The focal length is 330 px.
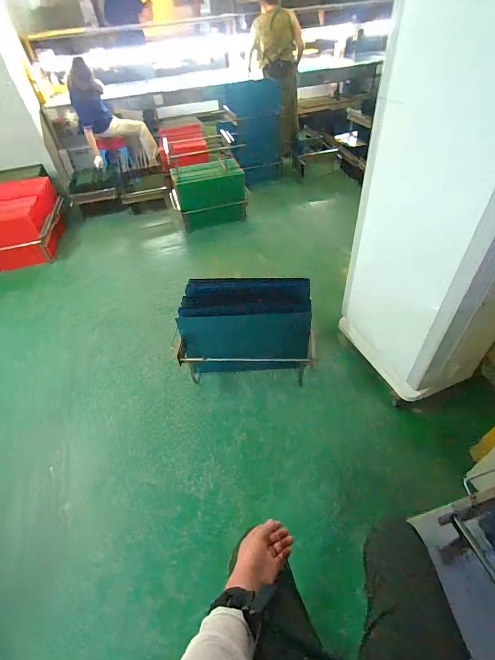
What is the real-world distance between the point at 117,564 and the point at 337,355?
1411 millimetres

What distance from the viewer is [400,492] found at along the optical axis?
4.892ft

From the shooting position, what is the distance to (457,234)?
1.108 meters

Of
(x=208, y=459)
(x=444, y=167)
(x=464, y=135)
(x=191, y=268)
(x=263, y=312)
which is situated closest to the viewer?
(x=464, y=135)

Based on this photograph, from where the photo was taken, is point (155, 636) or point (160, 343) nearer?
point (155, 636)

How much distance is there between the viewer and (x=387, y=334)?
1.667 m

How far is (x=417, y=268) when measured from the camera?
137.9 cm

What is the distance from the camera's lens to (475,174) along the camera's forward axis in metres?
0.973

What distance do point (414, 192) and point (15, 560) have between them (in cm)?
221.1

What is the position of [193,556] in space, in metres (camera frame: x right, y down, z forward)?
(-0.213, 0.896, 1.292)

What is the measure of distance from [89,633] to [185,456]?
676mm

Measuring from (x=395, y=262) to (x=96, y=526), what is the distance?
1.762m

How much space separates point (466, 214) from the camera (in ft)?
3.430

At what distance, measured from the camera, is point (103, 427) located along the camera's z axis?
1.761 m

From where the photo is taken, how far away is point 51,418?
5.944ft

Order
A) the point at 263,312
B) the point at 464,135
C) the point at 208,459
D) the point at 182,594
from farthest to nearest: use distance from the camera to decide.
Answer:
the point at 263,312
the point at 208,459
the point at 182,594
the point at 464,135

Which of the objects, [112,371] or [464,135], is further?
[112,371]

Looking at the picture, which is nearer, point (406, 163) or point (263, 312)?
point (406, 163)

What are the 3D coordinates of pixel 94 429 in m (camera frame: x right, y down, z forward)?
(-0.825, 0.536, 1.762)

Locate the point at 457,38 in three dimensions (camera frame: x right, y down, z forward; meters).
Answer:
(0.584, -0.809, 0.906)

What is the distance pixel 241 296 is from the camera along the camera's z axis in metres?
1.863

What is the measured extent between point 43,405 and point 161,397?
2.291 feet

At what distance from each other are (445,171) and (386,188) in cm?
27.4
